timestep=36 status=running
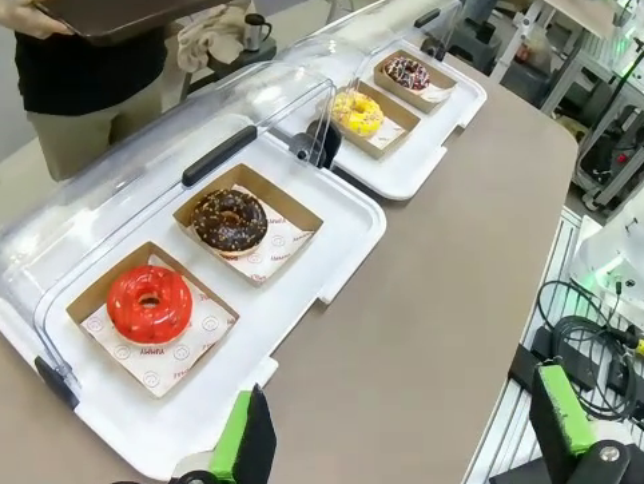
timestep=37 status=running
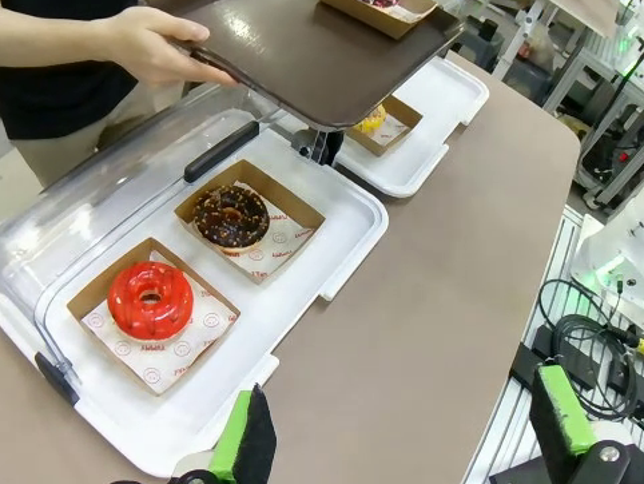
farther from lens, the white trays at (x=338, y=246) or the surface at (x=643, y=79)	the surface at (x=643, y=79)
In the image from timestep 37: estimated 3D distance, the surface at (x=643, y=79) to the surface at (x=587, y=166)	61.3 cm
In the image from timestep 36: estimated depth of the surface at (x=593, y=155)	233.1 cm
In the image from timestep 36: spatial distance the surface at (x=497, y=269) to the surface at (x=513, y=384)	21.5 cm
